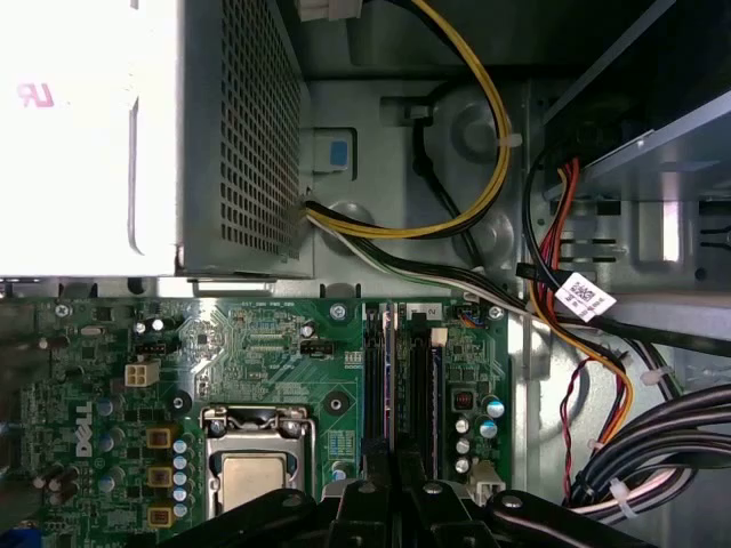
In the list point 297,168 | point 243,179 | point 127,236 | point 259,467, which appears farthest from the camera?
point 259,467

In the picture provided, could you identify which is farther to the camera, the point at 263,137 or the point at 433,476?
the point at 433,476

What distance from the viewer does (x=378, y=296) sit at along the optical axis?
0.22m

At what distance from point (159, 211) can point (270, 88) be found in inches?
3.03

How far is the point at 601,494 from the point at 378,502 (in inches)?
3.63

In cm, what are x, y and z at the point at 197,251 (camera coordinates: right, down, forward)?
(-2.8, -0.5, 7.8)

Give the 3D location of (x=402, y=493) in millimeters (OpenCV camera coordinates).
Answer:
(10, 55, 116)

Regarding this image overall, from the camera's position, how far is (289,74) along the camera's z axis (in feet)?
0.54

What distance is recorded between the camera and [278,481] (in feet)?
0.68

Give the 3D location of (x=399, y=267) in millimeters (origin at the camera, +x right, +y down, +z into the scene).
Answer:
(17, -5, 209)

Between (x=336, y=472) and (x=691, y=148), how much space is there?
0.607ft

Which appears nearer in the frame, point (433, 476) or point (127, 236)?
point (127, 236)

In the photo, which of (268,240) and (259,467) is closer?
(268,240)

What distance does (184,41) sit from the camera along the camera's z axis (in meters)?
0.07

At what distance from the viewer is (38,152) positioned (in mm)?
72

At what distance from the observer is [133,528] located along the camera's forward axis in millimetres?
213

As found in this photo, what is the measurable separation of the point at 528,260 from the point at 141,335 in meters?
0.19

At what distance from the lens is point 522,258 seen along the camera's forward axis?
0.22m

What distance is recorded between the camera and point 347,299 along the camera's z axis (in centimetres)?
21.3

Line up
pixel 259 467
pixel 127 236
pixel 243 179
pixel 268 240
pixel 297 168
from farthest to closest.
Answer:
pixel 259 467
pixel 297 168
pixel 268 240
pixel 243 179
pixel 127 236

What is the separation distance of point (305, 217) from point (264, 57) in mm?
82

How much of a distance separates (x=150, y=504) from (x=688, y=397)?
226 mm

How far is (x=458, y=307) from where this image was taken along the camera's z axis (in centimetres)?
20.6
